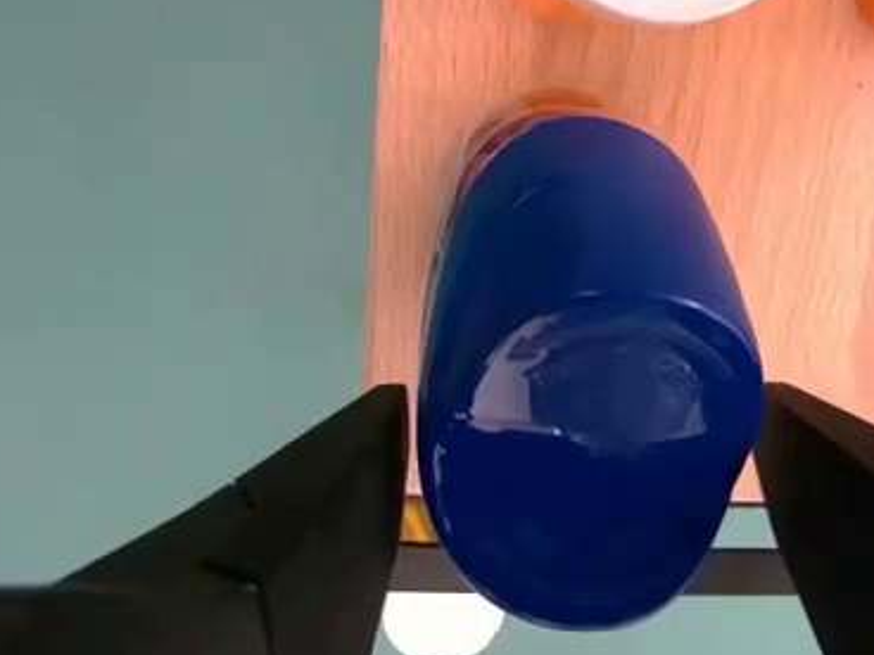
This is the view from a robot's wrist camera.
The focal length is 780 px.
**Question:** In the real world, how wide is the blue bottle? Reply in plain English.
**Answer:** The estimated width of the blue bottle is 4.1 cm.

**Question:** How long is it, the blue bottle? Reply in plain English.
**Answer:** In real life, the blue bottle is about 7.9 cm long.

